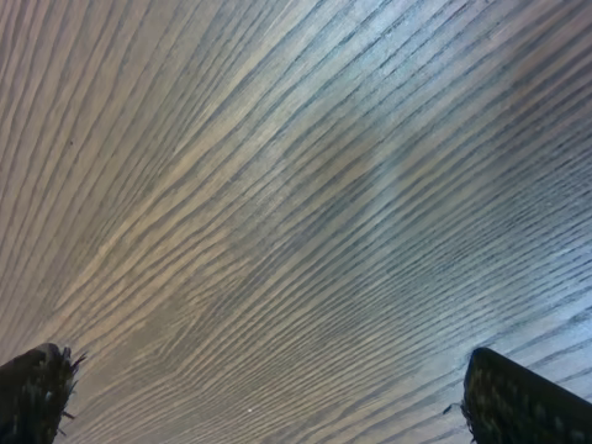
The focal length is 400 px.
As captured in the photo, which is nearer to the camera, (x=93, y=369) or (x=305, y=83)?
(x=305, y=83)

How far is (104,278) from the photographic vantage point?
0.259 meters

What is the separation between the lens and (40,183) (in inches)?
9.72

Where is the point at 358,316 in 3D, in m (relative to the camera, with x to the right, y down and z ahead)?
(0.031, 0.048, 0.205)

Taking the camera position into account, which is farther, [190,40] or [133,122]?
[133,122]

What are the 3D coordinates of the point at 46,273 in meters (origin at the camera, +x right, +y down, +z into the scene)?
(-0.181, 0.037, 0.278)

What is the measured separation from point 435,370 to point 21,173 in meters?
0.274

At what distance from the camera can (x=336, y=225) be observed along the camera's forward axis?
0.625ft

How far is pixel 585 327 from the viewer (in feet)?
0.561

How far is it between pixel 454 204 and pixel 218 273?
128 millimetres

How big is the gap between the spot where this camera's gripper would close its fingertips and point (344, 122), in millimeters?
112

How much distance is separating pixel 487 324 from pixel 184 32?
0.629 feet

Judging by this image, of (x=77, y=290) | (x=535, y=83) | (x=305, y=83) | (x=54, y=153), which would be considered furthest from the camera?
(x=77, y=290)

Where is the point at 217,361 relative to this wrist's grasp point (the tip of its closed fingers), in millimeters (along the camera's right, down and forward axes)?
(-44, 54, 157)

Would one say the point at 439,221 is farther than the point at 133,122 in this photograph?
No

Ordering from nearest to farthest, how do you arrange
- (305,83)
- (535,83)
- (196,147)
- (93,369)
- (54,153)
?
(535,83)
(305,83)
(196,147)
(54,153)
(93,369)

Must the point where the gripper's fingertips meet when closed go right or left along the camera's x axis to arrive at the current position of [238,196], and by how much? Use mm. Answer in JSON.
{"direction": "left", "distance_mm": 24}

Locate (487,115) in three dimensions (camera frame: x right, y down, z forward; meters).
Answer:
(0.072, -0.040, 0.154)

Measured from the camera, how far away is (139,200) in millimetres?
225

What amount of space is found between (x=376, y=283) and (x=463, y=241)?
1.72 inches

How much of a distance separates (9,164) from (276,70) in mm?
198

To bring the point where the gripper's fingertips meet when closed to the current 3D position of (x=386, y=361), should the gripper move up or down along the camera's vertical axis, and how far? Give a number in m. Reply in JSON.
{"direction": "down", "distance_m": 0.038}

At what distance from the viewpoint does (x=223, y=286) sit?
0.227 m

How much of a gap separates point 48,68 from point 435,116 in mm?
204

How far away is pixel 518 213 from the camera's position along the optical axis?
16.4 cm

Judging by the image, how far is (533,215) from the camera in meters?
0.162

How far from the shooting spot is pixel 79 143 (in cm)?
22.4
